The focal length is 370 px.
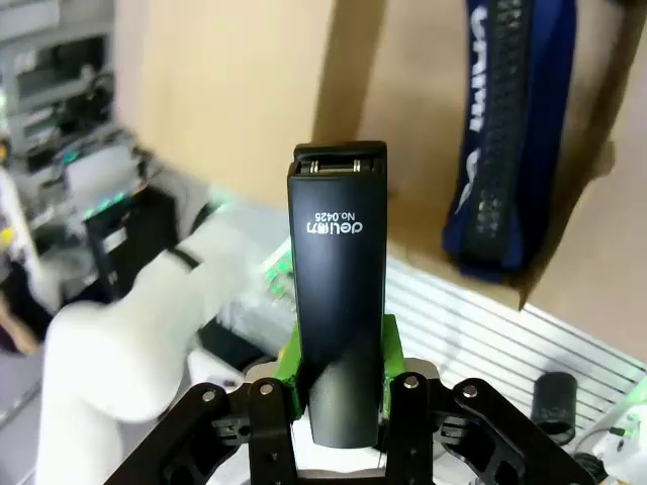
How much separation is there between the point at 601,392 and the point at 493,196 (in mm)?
523

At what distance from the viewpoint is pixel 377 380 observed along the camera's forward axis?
121mm

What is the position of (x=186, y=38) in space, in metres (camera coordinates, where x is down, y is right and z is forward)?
(-0.176, -0.113, 0.256)

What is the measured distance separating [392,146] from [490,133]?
13.7cm

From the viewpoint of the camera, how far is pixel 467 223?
214mm

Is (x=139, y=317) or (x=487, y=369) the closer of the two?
(x=139, y=317)

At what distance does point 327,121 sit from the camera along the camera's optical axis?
0.835ft

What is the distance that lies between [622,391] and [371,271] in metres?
0.623

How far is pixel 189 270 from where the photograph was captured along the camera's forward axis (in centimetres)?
45.8

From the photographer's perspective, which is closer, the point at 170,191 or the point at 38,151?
the point at 38,151

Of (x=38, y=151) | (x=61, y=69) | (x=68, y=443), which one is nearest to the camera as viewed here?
(x=68, y=443)

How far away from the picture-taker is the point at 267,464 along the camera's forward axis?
3.12 inches

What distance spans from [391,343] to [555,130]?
16.4cm

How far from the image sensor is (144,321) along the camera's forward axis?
371 millimetres

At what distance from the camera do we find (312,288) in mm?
112

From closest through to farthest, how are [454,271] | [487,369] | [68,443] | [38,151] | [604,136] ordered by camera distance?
[604,136], [454,271], [68,443], [487,369], [38,151]

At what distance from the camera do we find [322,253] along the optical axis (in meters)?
0.108

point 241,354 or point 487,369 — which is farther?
point 241,354

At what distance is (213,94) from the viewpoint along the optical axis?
0.871ft

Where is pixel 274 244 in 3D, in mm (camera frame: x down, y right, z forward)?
(-11, -75, 565)

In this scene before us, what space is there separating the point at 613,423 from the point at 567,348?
0.677ft

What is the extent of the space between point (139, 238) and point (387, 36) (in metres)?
1.957

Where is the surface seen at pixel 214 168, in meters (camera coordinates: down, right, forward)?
(-0.071, -0.092, 0.299)
